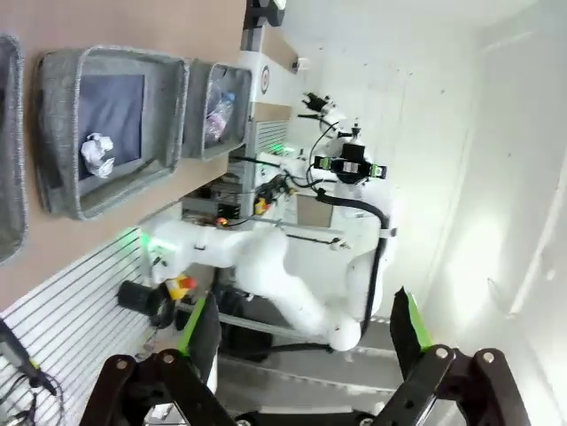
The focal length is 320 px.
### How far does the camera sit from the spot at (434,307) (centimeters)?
330.2 centimeters

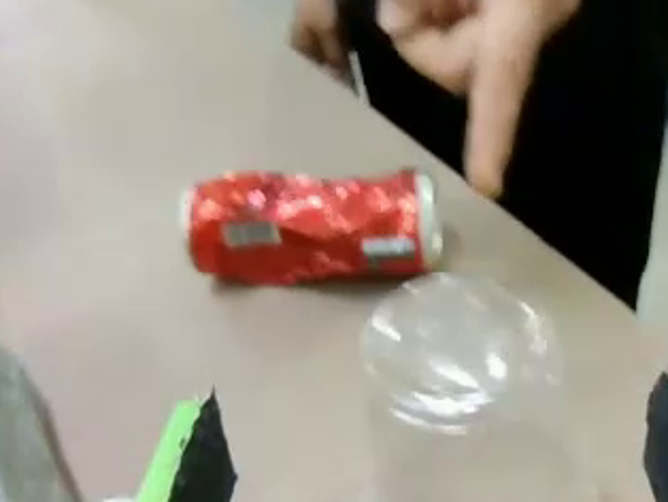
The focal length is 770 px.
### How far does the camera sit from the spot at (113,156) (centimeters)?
53.4 centimeters

